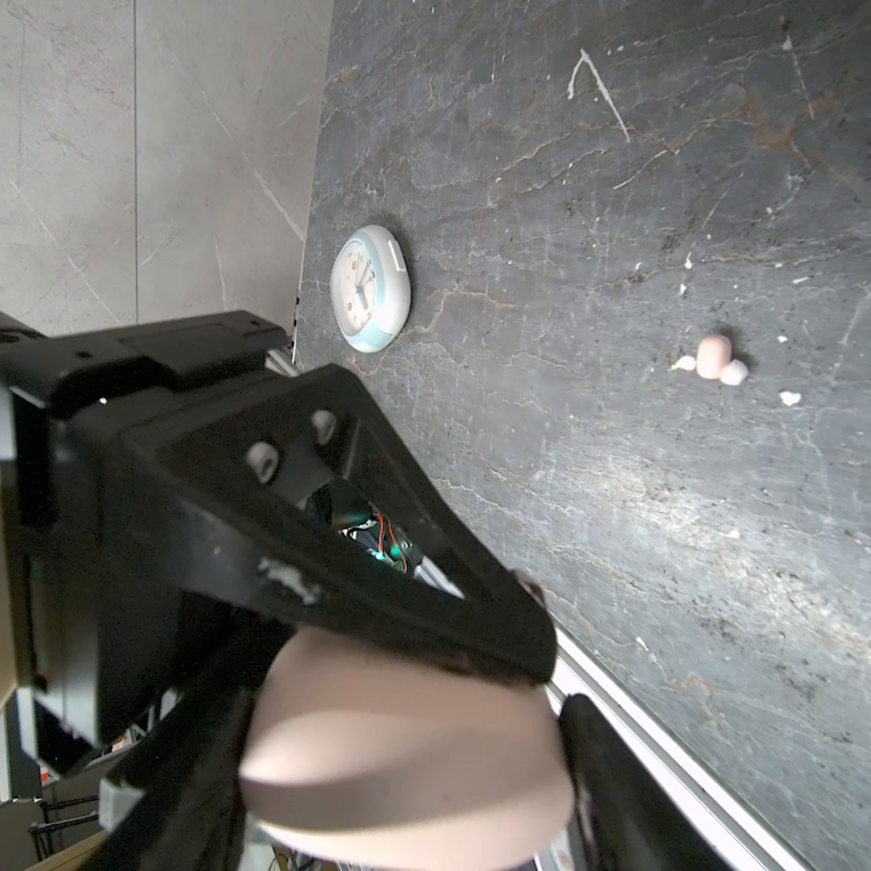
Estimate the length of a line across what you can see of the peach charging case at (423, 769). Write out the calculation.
Real span ≈ 5.6 cm
Edge pixels: (250, 726), (570, 806)
Span in the image = √((570 − 250)² + (806 − 726)²) = 330 px
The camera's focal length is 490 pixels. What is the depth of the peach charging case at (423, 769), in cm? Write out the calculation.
Depth = focal length × real span / span in the image = 490 × 5.6 / 330 = 8.3 cm
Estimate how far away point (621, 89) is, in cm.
28.8
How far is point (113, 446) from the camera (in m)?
0.077
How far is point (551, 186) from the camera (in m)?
0.331
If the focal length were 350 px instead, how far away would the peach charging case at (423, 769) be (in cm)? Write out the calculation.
Depth = focal length × real span / span in the image = 350 × 5.6 / 330 = 5.9 cm
